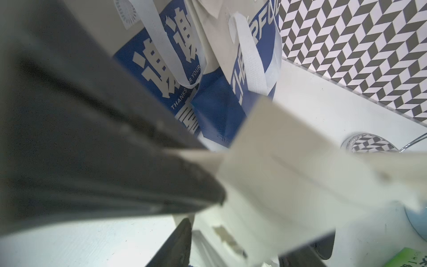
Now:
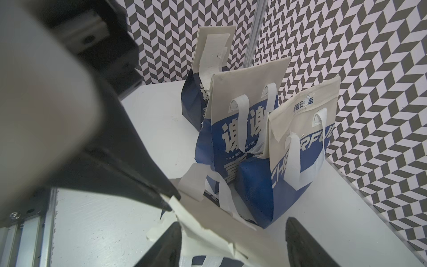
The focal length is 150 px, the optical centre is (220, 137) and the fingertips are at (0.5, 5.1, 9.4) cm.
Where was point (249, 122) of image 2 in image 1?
[173, 40]
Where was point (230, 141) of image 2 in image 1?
[161, 79]
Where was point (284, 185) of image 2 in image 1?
[252, 96]
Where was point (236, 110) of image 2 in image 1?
[137, 21]
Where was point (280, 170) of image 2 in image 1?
[240, 79]
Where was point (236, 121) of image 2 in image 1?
[152, 44]
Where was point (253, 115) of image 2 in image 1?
[174, 28]
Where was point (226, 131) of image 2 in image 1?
[146, 66]
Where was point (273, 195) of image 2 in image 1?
[246, 114]
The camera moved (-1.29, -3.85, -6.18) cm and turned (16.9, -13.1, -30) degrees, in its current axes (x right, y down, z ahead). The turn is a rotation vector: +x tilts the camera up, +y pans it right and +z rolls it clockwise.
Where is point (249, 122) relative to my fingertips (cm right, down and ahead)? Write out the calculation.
Same point in image 1: (173, 40)
Lens distortion: small, but non-square pixels can throw off triangulation
Estimated depth ~ 29.5 cm
Right of the camera = (x - centre x) * depth / focal length = (249 - 220) * 29.5 / 150 = 5.7 cm
Down from the camera = (y - centre y) * depth / focal length = (122 - 137) * 29.5 / 150 = -3.0 cm
Offset = (right, down, depth) - fingertips = (5.7, -3.0, 29.5) - (0.5, 5.1, 9.4) = (5.2, -8.1, 20.1) cm
Would closing now pinch that exact spot? no
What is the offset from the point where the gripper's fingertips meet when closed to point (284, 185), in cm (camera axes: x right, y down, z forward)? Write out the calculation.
Same point in image 1: (252, 96)
Lens distortion: small, but non-square pixels can throw off triangulation
Estimated depth ~ 28.1 cm
Right of the camera ~ 11.9 cm
Down from the camera ~ 8.3 cm
Offset = (right, down, depth) - fingertips = (11.9, 8.3, 28.1) - (0.5, 5.1, 9.4) = (11.4, 3.2, 18.7) cm
Would closing now pinch that exact spot? no
